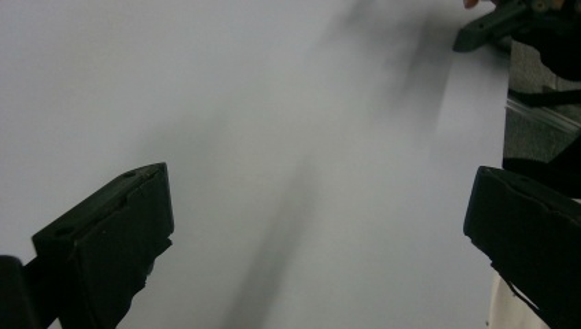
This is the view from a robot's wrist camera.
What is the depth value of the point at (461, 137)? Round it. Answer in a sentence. The distance from the camera to the point at (461, 137) is 0.27 m.
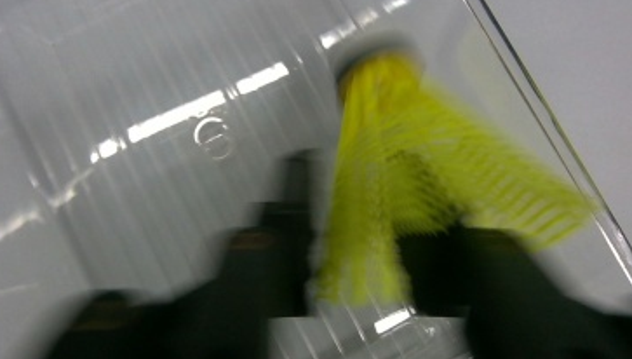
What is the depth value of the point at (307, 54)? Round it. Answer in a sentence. The distance from the camera to the point at (307, 54) is 0.16 m.
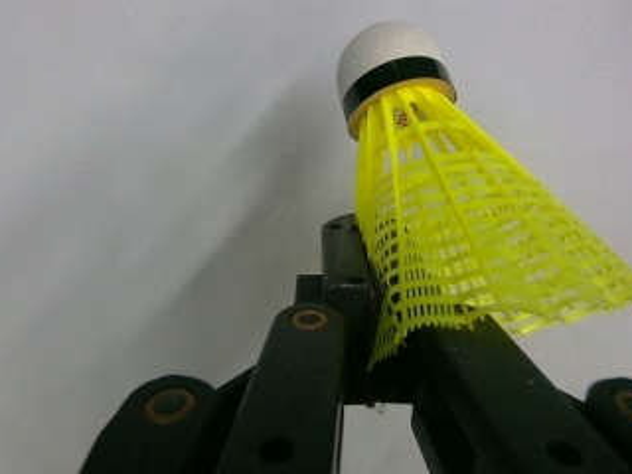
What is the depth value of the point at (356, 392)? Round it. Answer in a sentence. The distance from the camera to the point at (356, 392) is 0.08 m.
